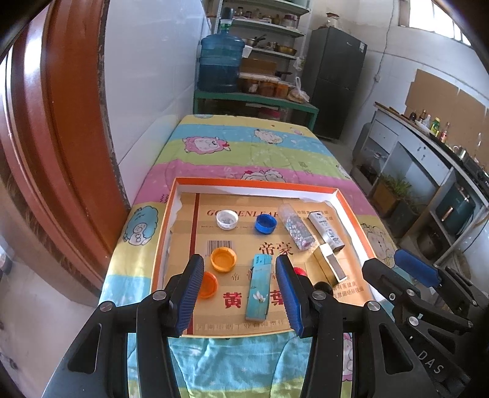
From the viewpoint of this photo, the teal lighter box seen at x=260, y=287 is 197 millimeters away.
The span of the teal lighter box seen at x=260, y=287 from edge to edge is 23 millimeters.
